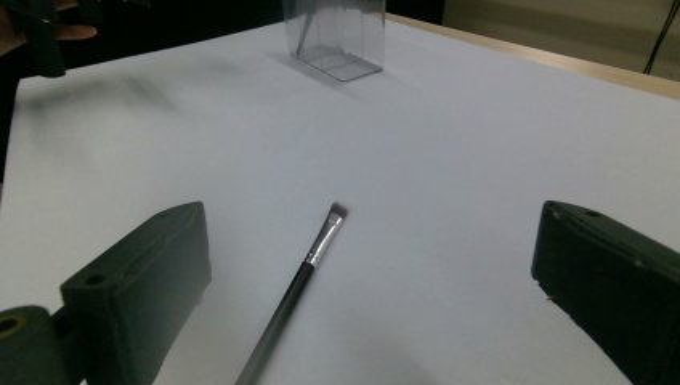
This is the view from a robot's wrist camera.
[request] Give me the range from the camera to the thin black make-up brush at (x=295, y=289). In cm, please. Reply in plain English.
[reply] About 17.5 centimetres from the camera.
[request] Nearer to camera: the spot at (x=502, y=191), or the spot at (x=536, y=113)? Reply in plain English.
[reply] The spot at (x=502, y=191) is in front.
[request] Report the depth value at the spot at (x=154, y=198). In cm, please. Reply in plain English.
[reply] Around 24.2 centimetres.
[request] Which one is deeper in the image, the spot at (x=342, y=196) or the spot at (x=488, y=18)? Reply in plain English.
[reply] That would be the spot at (x=488, y=18).
[request] How far are the thin black make-up brush at (x=295, y=289) and the spot at (x=344, y=90) from each other? In cm, please. Reply in plain English.
[reply] About 23.9 centimetres apart.
